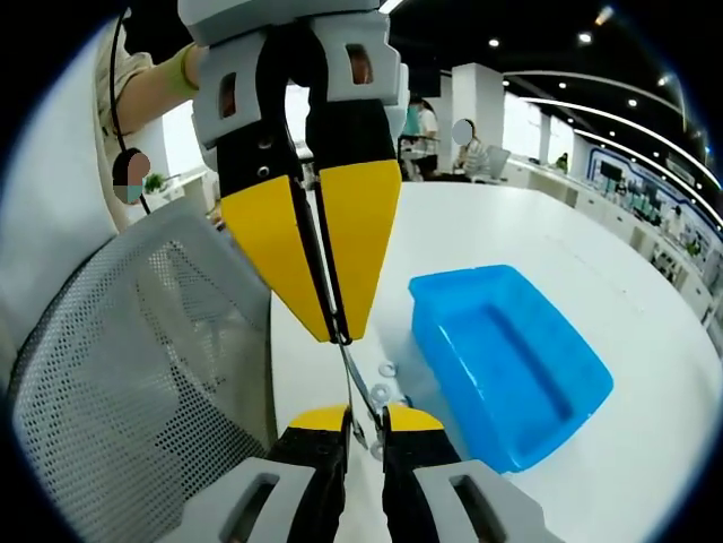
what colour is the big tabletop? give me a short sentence the tabletop is white.
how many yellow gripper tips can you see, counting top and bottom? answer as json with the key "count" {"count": 4}
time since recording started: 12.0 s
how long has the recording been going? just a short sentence it's been recording for 12.0 s.
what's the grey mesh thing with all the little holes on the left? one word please basket
Looking at this photo, what's the depth of the spot at pixel (532, 192)? Around 81.9 cm.
How far away does the spot at pixel (560, 319) sit from the point where this was shot? Around 15.2 cm.
Find the depth of the blue container seen at (508, 362). Around 18.2 cm.
